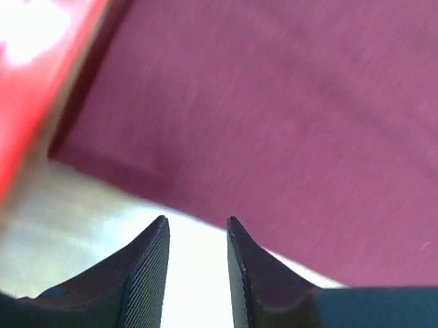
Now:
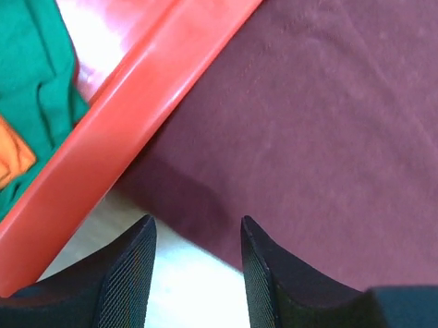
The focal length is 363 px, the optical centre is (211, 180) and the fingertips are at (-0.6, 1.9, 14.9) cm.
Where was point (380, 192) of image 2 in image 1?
[309, 122]
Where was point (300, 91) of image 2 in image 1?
[214, 37]
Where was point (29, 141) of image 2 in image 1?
out of view
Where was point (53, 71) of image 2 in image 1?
out of view
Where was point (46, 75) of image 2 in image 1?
out of view
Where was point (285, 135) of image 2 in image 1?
[208, 83]
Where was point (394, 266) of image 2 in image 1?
[333, 189]
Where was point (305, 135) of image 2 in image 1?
[227, 80]
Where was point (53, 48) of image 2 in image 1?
out of view
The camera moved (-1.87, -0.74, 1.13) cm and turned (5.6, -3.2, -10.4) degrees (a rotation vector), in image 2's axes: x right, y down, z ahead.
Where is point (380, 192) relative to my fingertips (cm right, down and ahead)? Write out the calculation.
Same point in image 1: (309, 122)
Lens distortion: small
With the camera's turn undone = (309, 122) rotated by (-5.6, 3.2, 10.4) degrees = (336, 178)
Disparity in x = 336 - 380 = -44 px
Pixels from centre = 336 - 211 = 125 px
Depth = (focal length × move right - pixels from centre × move ahead) / disparity = (363 × (-1.87) - 125 × 1.13) / (-44) = (-678.81 - 141.25) / (-44) = -820.06 / (-44) = 18.6 cm
Right of the camera = (x - centre x) × depth / focal length = (380 - 211) × 18.6 / 363 = 8.7 cm
Down from the camera = (y - centre y) × depth / focal length = (192 - 180) × 18.6 / 363 = 0.6 cm
From the fingertips = (right, down, depth) - fingertips = (8.7, 0.6, 18.6) - (-0.6, 1.9, 14.9) = (9.3, -1.3, 3.7) cm
Between the fingers? no
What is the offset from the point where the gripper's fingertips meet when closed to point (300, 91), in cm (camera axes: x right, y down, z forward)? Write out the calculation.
Same point in image 1: (214, 37)
Lens distortion: small
With the camera's turn undone = (214, 37) rotated by (-5.6, 3.2, 10.4) degrees = (256, 81)
Disparity in x = 256 - 300 = -44 px
Pixels from centre = 256 - 211 = 45 px
Depth = (focal length × move right - pixels from centre × move ahead) / disparity = (363 × (-1.87) - 45 × 1.13) / (-44) = (-678.81 - 50.85) / (-44) = -729.66 / (-44) = 16.6 cm
Right of the camera = (x - centre x) × depth / focal length = (300 - 211) × 16.6 / 363 = 4.1 cm
Down from the camera = (y - centre y) × depth / focal length = (91 - 180) × 16.6 / 363 = -4.1 cm
From the fingertips = (right, down, depth) - fingertips = (4.1, -4.1, 16.6) - (-0.6, 1.9, 14.9) = (4.7, -6.0, 1.7) cm
Between the fingers? no
